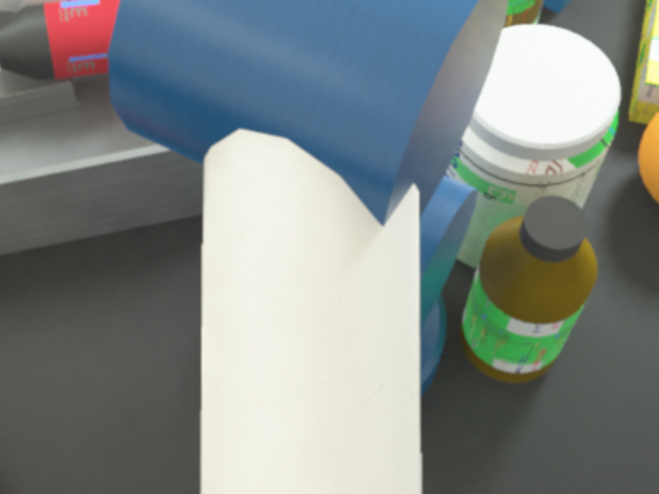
Input: Find the distance between the bottle seen at (x=49, y=40) and the point at (x=516, y=310). I need it in cm. A rough figure will do.
Output: roughly 33cm
Input: Guess how far the point at (x=376, y=186) is from the lens. I need it in cm. A rough figure will do.
Output: Estimated at 30cm.
Input: For my depth test, please say which of the bottle seen at (x=49, y=40) and the point at (x=313, y=437) is the farther object.
Output: The bottle seen at (x=49, y=40) is deeper.
Input: Distance, the point at (x=553, y=221) to the point at (x=157, y=11) (cm)? A rough figure will do.
Output: Roughly 25cm.
Input: Along the viewing direction, how far away is the point at (x=157, y=11) (cm)? A rough figure will do.
Output: Roughly 30cm.
Input: How far do you reckon the point at (x=313, y=437) is from the point at (x=121, y=142) (cm)? A rough figure will do.
Output: Just about 41cm.
Input: Need the farther of the point at (x=516, y=310) and the point at (x=121, y=142) from the camera.
Output: The point at (x=121, y=142) is deeper.
Input: At what distance from the camera does the point at (x=528, y=103) appear (cm)? A rough figure will do.
Output: Its depth is about 52cm.
